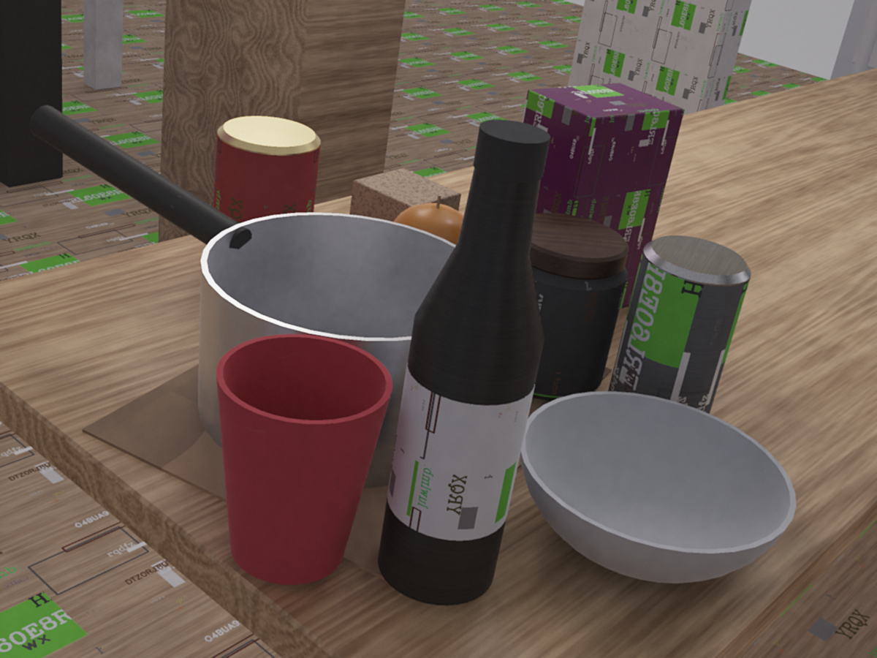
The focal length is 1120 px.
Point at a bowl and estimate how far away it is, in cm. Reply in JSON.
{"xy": [654, 485], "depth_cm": 65.4}
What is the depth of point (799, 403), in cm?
78.8
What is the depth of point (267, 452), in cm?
49.7
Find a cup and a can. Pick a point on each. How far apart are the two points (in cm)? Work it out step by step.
Cup: pixel (296, 460), depth ≈ 49.7 cm
Can: pixel (680, 320), depth ≈ 66.3 cm
Difference across the image ≈ 21.7 cm
Depth difference = 66.3 - 49.7 = 16.6 cm
Straight-line distance = √(difference across the image² + depth difference²) = √(21.7² + 16.6²) = 27.3 cm
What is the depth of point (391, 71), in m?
2.004
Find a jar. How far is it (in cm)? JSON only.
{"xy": [576, 300], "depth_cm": 69.7}
